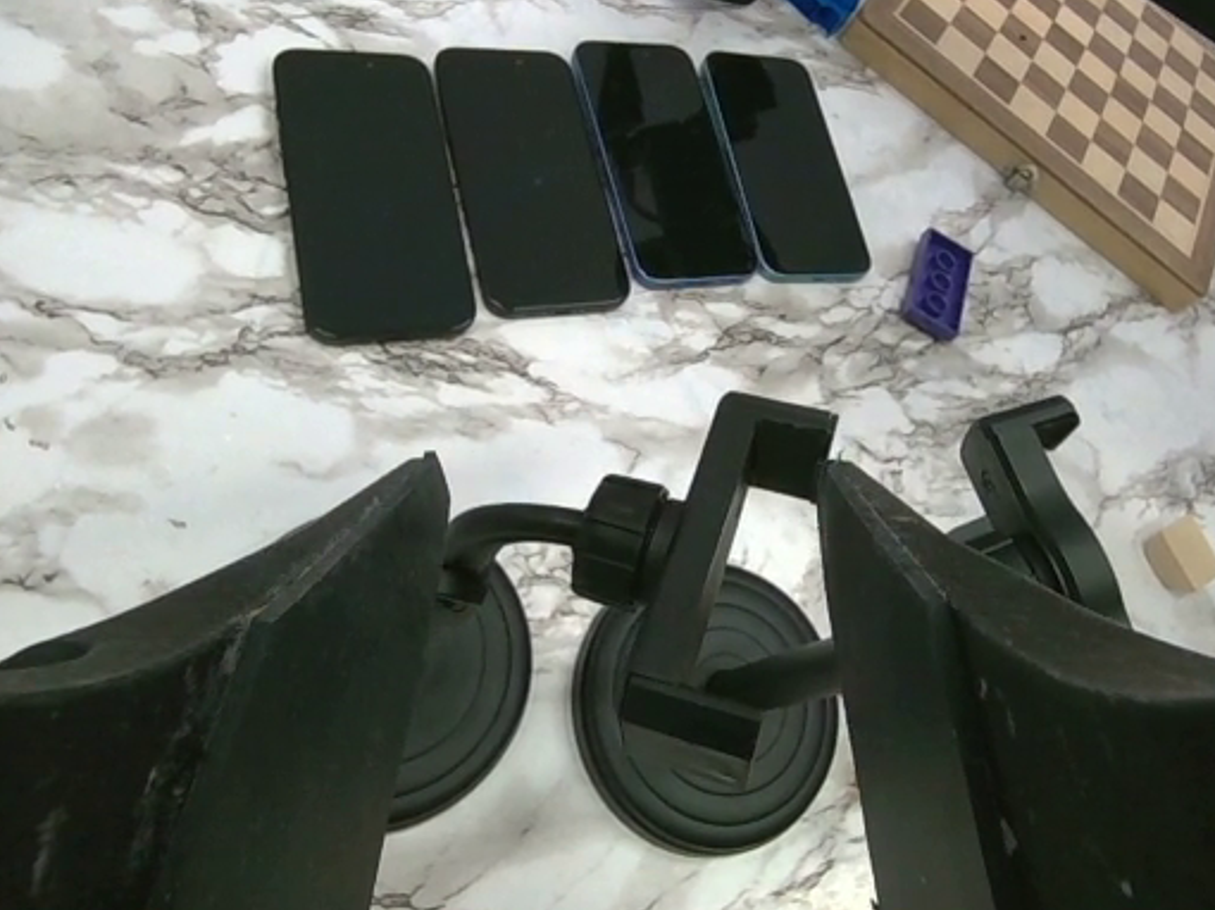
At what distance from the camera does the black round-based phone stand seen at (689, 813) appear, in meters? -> 0.346 meters.
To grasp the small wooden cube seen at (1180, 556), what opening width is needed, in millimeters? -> Looks like 35 millimeters.
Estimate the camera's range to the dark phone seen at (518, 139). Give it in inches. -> 17.8 inches, roughly.
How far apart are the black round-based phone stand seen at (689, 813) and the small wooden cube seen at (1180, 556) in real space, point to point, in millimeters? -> Around 315 millimeters, point to point.
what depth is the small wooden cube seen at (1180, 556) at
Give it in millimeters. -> Maybe 499 millimeters.
